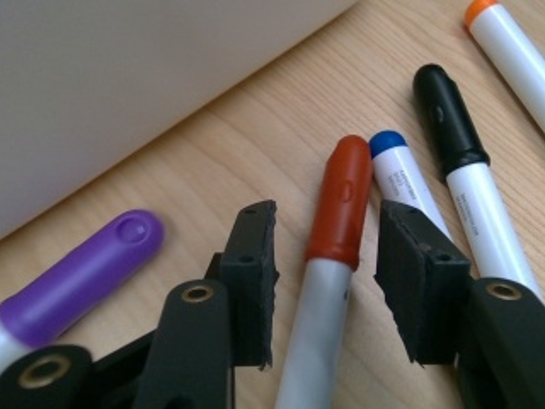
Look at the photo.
Estimate the distance between the camera and the spot at [101, 333]. Measure in cm. Tell me briefly.

Estimated at 11.5 cm.

How far into the scene is the spot at [424, 67], counting from the camera? Measure in cm. Tell me briefly.

Approximately 14.0 cm.

What distance separates the spot at [424, 67] from the spot at [101, 333]? Measure in cm. Answer in a sentence.

I get 14.6 cm.

Is distance camera to the spot at [87, 137] smaller than 7 cm? True or false?

False

For the spot at [247, 256] and the spot at [285, 270], which is farther from the camera? Answer in a sentence.

The spot at [285, 270] is the more distant one.

Let me check the distance from the spot at [285, 270] to the spot at [247, 256]. Measure in cm. Tell me briefly.

5.3 cm or so.

Who's farther from the camera here, the spot at [397, 215] or the spot at [24, 242]? Answer in a sentence.

That would be the spot at [24, 242].

